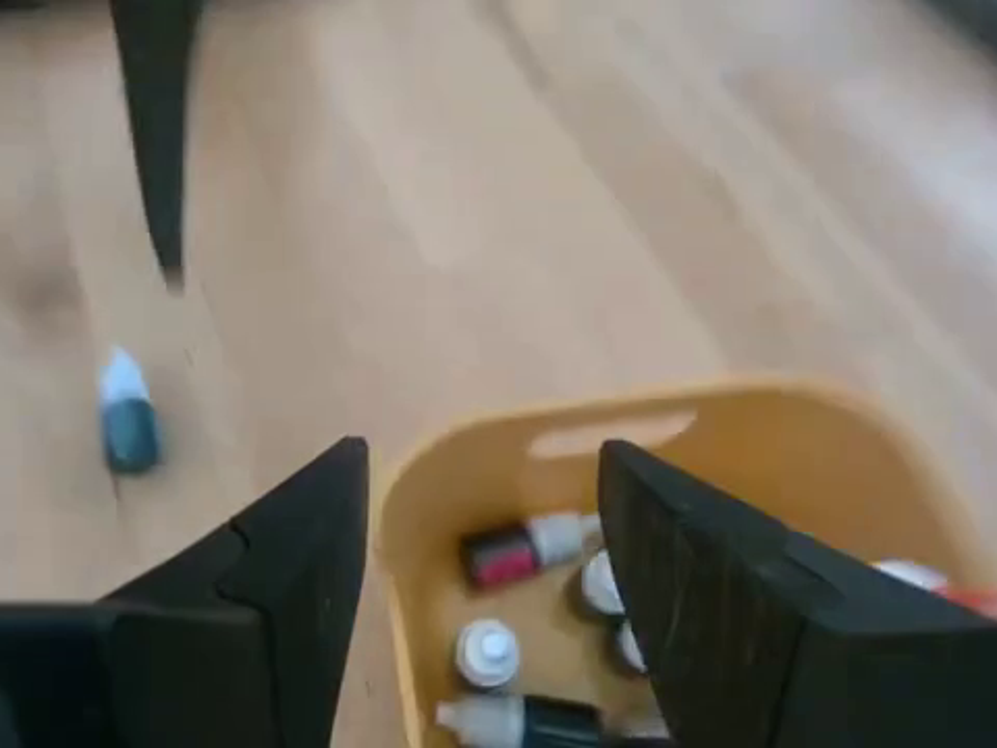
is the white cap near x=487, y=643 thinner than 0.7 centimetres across Nope.
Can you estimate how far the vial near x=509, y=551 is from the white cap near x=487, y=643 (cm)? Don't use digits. Four centimetres.
